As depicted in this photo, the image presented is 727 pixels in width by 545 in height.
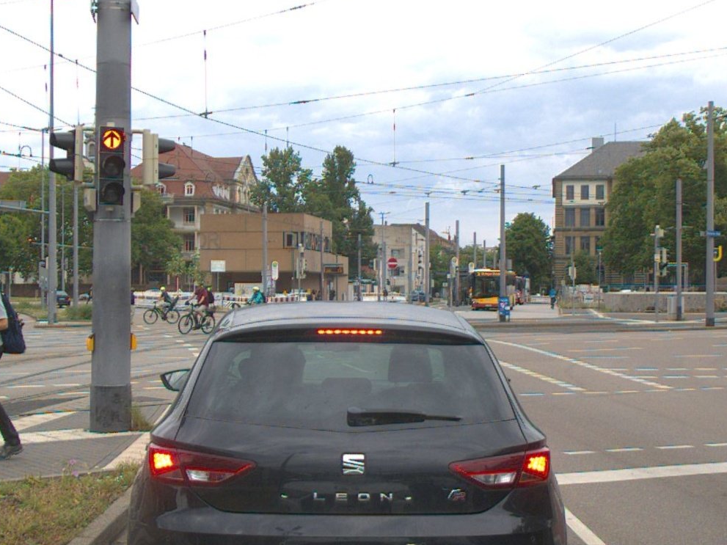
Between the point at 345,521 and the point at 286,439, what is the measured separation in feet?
1.14

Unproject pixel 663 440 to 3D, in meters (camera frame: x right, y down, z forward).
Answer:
(3.28, 1.75, 12.97)

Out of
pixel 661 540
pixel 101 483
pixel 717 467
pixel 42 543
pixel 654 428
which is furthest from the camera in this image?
pixel 654 428

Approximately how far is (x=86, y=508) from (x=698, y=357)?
941 inches

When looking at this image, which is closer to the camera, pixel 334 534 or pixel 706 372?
pixel 334 534

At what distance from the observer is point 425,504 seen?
4.20m

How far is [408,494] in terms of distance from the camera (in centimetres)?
414

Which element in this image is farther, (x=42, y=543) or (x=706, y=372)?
(x=706, y=372)

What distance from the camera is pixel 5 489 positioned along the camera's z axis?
8.44 meters

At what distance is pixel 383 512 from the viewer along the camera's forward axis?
4.14 meters

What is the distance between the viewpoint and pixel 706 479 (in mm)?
10140

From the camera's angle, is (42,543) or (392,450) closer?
(392,450)

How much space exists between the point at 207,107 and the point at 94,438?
16.9 meters

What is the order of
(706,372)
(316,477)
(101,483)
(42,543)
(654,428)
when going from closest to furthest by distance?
(316,477), (42,543), (101,483), (654,428), (706,372)

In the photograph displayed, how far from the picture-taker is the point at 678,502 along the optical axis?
29.1 ft

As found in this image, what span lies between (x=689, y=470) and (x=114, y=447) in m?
5.46

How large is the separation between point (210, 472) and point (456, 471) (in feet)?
2.87

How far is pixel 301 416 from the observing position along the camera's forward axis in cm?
430

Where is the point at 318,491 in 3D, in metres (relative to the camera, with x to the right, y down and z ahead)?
(-0.16, 0.73, 4.12)

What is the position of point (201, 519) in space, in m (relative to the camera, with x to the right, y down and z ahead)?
(-0.57, 0.83, 4.17)

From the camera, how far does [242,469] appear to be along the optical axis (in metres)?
4.10

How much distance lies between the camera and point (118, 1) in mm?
12898

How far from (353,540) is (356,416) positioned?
41cm
